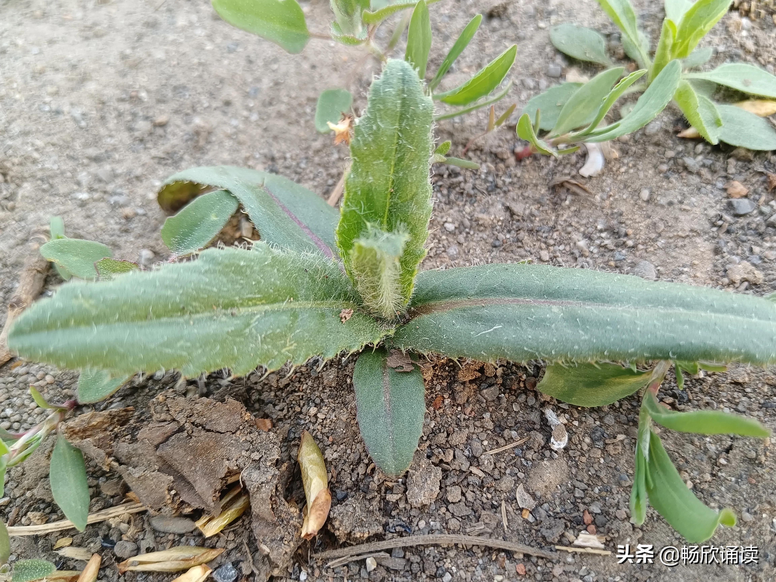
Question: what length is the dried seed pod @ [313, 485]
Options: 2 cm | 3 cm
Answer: 2 cm

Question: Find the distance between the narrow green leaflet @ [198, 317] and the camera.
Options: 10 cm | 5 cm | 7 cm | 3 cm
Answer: 10 cm

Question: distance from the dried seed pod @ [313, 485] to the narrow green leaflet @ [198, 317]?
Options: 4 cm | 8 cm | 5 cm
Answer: 4 cm

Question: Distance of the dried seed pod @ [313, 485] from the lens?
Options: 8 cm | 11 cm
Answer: 11 cm

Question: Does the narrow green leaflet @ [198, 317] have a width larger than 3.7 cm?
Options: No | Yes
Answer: No

